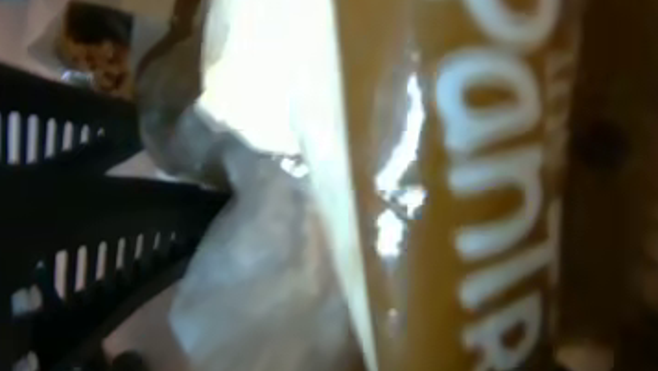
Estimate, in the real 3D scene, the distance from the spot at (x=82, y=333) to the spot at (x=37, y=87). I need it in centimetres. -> About 7.1cm, straight-line.
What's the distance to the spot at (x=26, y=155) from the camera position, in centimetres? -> Close to 15.8cm.
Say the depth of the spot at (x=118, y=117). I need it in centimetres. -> Approximately 17.6cm.
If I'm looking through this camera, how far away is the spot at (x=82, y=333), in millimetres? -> That's 121mm.
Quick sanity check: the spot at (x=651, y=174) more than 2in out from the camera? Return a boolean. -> True
